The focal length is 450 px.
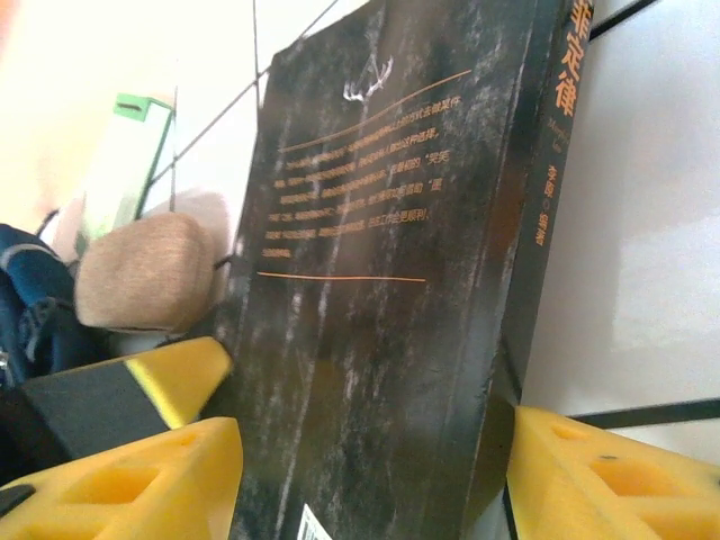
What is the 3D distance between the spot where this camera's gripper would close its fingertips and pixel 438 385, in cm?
1.9

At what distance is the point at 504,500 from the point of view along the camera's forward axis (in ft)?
0.302

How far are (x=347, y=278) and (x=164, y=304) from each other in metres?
0.118

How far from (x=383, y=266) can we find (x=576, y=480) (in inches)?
2.93

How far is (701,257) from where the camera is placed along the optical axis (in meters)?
0.097

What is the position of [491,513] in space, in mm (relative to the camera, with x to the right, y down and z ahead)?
(27, 49, 90)

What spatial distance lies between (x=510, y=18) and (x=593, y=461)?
10.0 centimetres

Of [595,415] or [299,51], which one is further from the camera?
[299,51]

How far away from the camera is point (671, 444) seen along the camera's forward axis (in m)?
0.094

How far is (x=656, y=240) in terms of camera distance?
0.339 ft

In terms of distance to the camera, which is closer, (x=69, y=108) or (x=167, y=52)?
(x=167, y=52)

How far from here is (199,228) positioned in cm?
22.6

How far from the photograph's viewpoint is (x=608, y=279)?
10.9cm

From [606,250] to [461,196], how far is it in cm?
3.9

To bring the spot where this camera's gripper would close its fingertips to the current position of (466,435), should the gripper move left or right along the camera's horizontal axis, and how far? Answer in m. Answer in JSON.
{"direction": "right", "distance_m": 0.020}

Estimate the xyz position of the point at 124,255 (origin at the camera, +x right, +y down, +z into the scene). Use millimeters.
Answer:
(-128, -10, 240)

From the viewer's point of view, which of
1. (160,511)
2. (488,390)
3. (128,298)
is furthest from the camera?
(128,298)

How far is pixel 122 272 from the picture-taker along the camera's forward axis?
238 mm

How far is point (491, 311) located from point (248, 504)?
11.5 cm

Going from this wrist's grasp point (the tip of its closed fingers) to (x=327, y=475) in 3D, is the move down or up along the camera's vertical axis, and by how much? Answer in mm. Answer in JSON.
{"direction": "down", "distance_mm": 22}

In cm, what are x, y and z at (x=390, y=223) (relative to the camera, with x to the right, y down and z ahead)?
(0.9, -1.5, 12.7)

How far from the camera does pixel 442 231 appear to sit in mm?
110

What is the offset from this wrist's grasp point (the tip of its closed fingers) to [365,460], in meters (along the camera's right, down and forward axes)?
(-0.001, 0.013, 0.020)

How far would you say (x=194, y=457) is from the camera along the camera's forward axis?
0.072m

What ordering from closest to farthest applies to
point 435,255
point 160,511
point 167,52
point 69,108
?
1. point 160,511
2. point 435,255
3. point 167,52
4. point 69,108

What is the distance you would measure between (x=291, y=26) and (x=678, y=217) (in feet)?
0.693

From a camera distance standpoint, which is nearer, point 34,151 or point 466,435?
point 466,435
